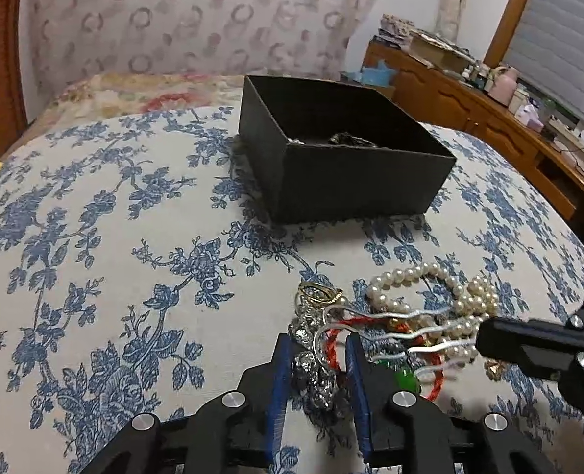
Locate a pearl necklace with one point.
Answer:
(425, 277)

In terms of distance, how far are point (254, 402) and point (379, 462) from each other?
0.129ft

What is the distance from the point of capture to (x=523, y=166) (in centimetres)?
104.0

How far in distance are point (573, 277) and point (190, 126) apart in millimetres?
436

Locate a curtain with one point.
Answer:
(204,8)

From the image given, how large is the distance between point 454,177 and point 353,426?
28.5 cm

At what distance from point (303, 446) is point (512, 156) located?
4.871 feet

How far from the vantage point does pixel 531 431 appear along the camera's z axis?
10.7 cm

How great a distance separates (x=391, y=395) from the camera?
75 mm

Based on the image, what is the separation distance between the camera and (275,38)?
5.668 feet

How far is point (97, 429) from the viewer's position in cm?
8.7

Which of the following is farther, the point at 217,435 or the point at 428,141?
the point at 428,141

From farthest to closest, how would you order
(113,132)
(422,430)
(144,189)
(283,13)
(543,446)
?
(283,13) → (113,132) → (144,189) → (543,446) → (422,430)

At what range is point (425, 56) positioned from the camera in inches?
58.50

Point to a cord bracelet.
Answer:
(336, 350)

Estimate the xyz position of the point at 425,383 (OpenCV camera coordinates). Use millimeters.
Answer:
(66, 72, 127)

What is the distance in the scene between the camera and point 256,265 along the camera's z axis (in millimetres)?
164

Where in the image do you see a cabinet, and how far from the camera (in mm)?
[478,113], 1225 mm

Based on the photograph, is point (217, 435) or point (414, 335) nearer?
point (217, 435)

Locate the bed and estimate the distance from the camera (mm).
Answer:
(77, 238), 154 mm

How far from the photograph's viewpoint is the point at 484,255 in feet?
0.68

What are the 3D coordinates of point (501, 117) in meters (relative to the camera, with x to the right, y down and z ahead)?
(0.973, -0.608, 1.105)

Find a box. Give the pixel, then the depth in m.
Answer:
[351,169], 0.168 m
